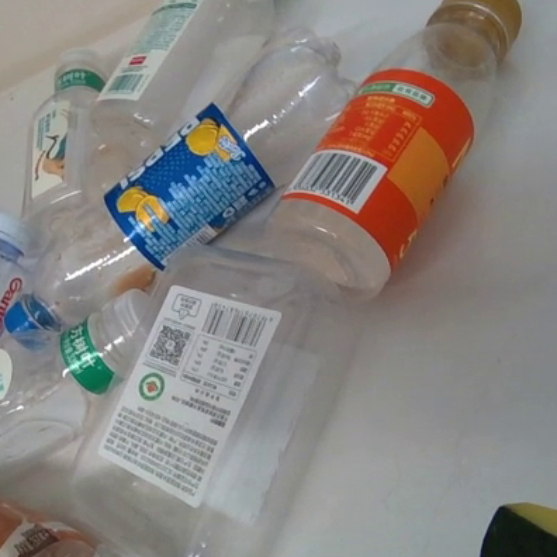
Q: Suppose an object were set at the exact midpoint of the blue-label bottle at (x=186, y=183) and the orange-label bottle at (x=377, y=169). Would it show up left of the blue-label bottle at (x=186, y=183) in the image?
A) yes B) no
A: B
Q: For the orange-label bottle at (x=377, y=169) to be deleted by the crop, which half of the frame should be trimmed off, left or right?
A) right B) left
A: A
